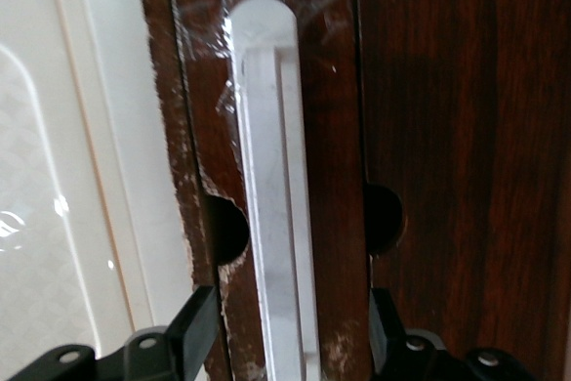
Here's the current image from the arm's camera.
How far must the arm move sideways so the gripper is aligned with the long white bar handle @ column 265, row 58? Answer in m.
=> 0.007 meters to the left
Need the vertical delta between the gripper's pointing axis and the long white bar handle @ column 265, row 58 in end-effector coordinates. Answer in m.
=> 0.094 meters up
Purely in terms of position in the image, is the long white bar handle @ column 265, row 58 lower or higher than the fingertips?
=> higher
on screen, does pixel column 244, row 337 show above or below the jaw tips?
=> below
